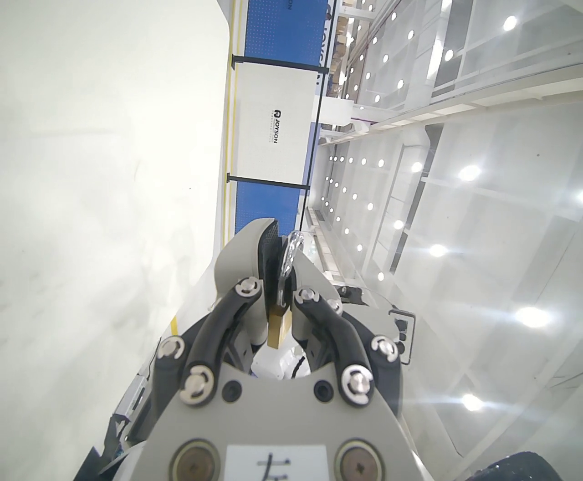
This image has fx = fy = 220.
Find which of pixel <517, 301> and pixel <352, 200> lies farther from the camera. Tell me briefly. Pixel <352, 200>, by depth.
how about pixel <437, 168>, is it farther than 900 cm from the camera no
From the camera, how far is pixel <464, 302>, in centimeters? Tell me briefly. Approximately 369 cm.
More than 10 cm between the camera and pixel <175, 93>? yes
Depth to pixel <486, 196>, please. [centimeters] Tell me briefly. 353 cm or so.
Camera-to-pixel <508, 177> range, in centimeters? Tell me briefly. It's 323 cm away.
